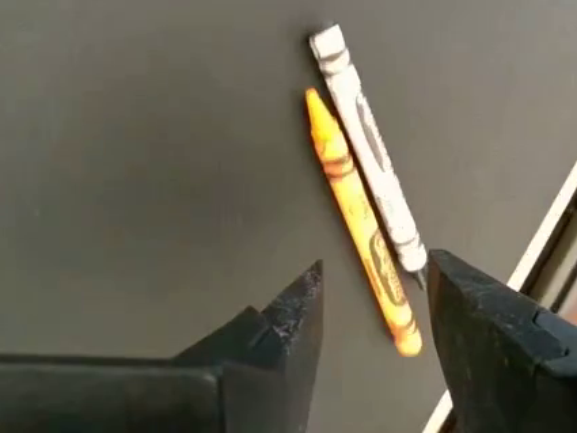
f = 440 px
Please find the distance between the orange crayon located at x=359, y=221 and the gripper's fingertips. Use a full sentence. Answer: The orange crayon located at x=359, y=221 lies roughly 2.2 cm from the fingertips.
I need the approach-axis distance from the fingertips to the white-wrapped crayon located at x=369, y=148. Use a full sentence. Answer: Depth-wise, along the approach, the white-wrapped crayon located at x=369, y=148 lies in front of the fingers by 2.9 cm.
